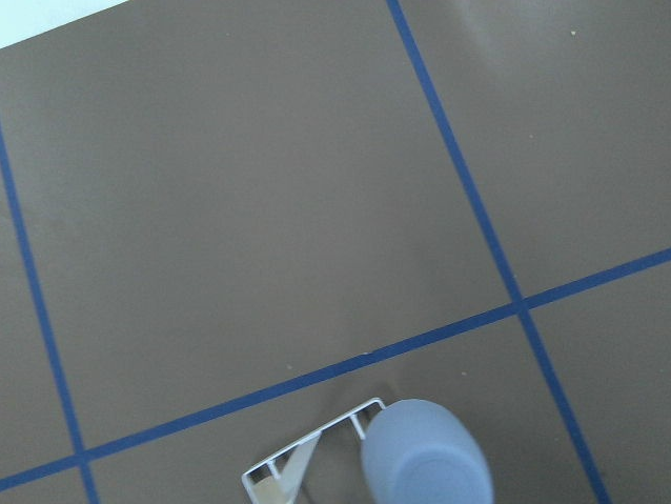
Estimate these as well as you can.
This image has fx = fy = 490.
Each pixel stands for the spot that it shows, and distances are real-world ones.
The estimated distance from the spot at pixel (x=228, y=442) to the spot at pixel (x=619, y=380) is thirty-three centimetres.
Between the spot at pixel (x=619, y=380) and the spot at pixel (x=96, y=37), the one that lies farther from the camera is the spot at pixel (x=96, y=37).
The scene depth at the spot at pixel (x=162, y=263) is forty-four centimetres.
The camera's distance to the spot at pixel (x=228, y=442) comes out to forty-one centimetres.
